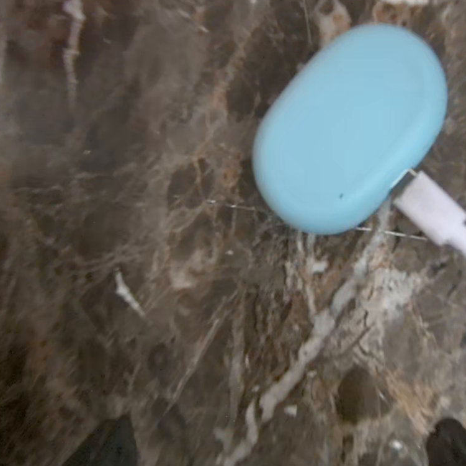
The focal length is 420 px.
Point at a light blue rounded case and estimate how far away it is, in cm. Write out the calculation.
Pixel: (352, 123)
Endpoints: (273, 210), (427, 44)
Size in pixels = sqrt((427 - 273)**2 + (210 - 44)**2) = 226 px
Actual size ~ 5.8 cm
Depth = focal length * actual size / size in pixels = 420 * 5.8 / 226 = 10.8 cm
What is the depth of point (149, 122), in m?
0.15
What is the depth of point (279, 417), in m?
0.13
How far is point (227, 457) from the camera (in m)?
0.14
